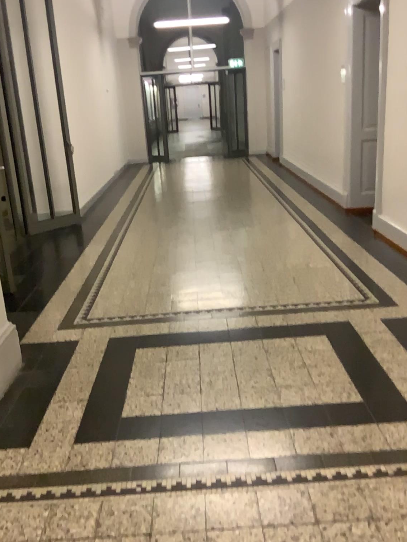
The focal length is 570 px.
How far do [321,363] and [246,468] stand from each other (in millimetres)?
1087

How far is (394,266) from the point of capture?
4887mm

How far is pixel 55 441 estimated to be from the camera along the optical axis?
2.71 m

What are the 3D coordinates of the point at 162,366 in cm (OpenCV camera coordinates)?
(-24, 57, 342)

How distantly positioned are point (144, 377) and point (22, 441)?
80 centimetres

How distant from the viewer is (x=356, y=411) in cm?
282

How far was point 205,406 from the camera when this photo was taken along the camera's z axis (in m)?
2.95

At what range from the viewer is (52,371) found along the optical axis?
11.3 feet

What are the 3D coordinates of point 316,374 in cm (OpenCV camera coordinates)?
(63, 58, 322)

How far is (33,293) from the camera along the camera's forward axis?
4.86 meters

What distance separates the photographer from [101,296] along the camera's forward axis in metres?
4.74

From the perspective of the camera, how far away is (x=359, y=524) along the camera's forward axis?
6.84 feet

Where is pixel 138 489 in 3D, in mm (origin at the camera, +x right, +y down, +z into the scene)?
(-264, 893, 2336)

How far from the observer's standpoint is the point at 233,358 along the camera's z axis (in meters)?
3.49

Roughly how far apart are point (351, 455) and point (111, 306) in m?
2.46
